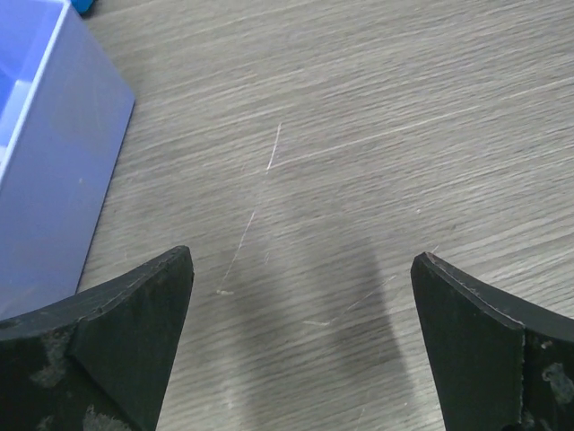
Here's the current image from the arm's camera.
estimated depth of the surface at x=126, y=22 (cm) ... 24.1
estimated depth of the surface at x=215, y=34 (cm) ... 23.5
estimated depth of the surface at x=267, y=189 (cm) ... 20.8
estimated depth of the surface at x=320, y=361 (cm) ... 18.3
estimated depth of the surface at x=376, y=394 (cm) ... 17.8
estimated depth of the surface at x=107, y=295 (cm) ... 9.9
